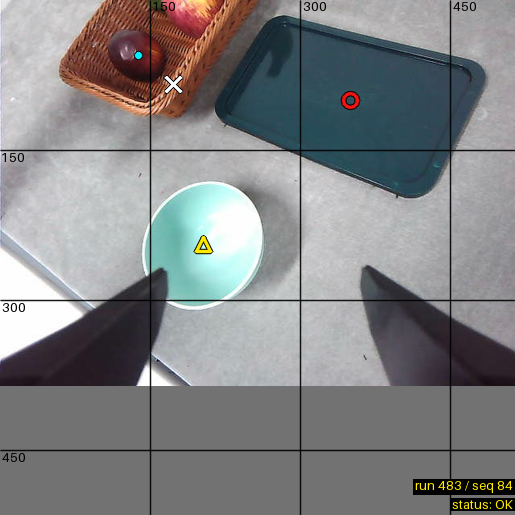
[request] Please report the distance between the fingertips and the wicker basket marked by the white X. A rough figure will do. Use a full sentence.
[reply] The separation between the fingertips and the wicker basket marked by the white X measures 335 millimeters.
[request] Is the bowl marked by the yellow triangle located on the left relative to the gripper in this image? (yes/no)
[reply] Yes.
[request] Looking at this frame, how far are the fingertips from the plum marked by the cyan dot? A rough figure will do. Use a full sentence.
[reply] The Euclidean distance from the gripper fingertips to the plum marked by the cyan dot is 415 millimeters.
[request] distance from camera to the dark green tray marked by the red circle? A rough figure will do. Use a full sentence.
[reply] The depth at the dark green tray marked by the red circle is 403 millimeters.
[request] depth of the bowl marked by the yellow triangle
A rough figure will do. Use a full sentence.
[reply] Along the camera's viewing axis, the bowl marked by the yellow triangle is 391 millimeters out.
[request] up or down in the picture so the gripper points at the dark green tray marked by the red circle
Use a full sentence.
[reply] For the fingers to point right at the dark green tray marked by the red circle, the wrist-cam view says move up.
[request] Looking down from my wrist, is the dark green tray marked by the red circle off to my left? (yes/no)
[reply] No.
